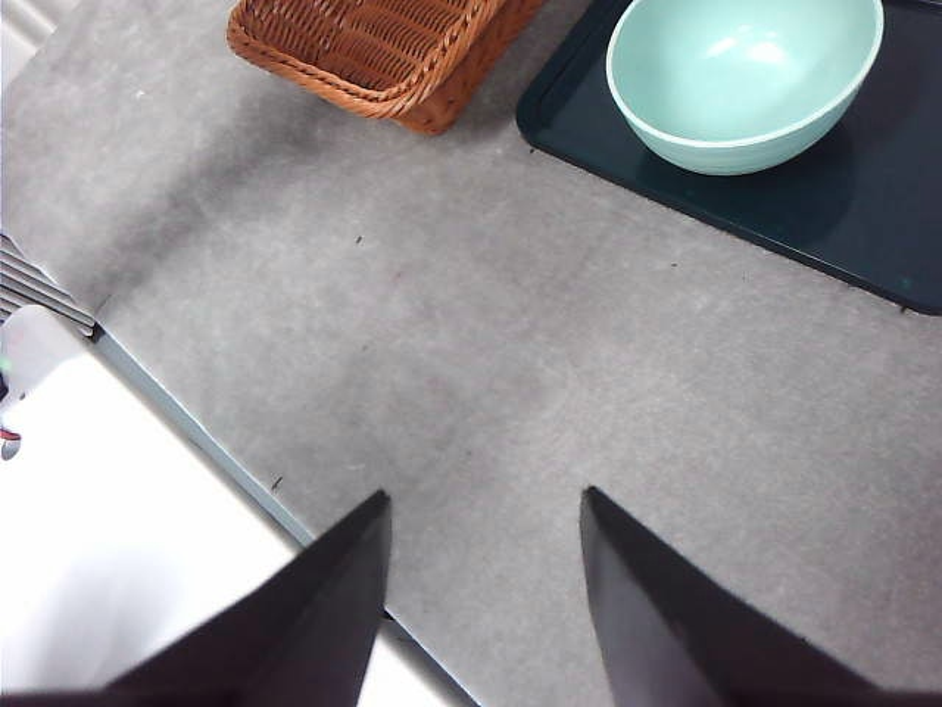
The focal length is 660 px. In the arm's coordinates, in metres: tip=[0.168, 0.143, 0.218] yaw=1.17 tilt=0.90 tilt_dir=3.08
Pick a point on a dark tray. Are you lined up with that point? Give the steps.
Dark tray: at (851, 209)
Spot straight below the gripper: (656, 609)
Error right in the image ≈ 0.113 m
Error up in the image ≈ 0.175 m
Image right, in the arm's axes = (cos(yaw), sin(yaw)) = (cos(1.17), sin(1.17)) = (0.390, 0.921)
Image up, in the arm's axes = (-sin(yaw), cos(yaw)) = (-0.921, 0.390)
Move = error right × image right + error up × image up = 0.113 × (0.390, 0.921) + 0.175 × (-0.921, 0.390) = (-0.117, 0.172) m
Target = tip + move = (0.168, 0.143) + (-0.117, 0.172) = (0.051, 0.315) m
Distance to move = √((-0.117)² + 0.172²) = 0.208 m
Lined up (within 0.02 m)? 0.208 ≥ 0.02, so no
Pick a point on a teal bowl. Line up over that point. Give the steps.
Teal bowl: at (727, 87)
Spot straight below the gripper: (656, 609)
Error right in the image ≈ 0.070 m
Error up in the image ≈ 0.264 m
Image right, in the arm's axes = (cos(yaw), sin(yaw)) = (cos(1.17), sin(1.17)) = (0.390, 0.921)
Image up, in the arm's axes = (-sin(yaw), cos(yaw)) = (-0.921, 0.390)
Move = error right × image right + error up × image up = 0.070 × (0.390, 0.921) + 0.264 × (-0.921, 0.390) = (-0.216, 0.167) m
Target = tip + move = (0.168, 0.143) + (-0.216, 0.167) = (-0.048, 0.310) m
Distance to move = √((-0.216)² + 0.167²) = 0.273 m
Lined up before the move (within 0.02 m)? 0.273 ≥ 0.02, so no
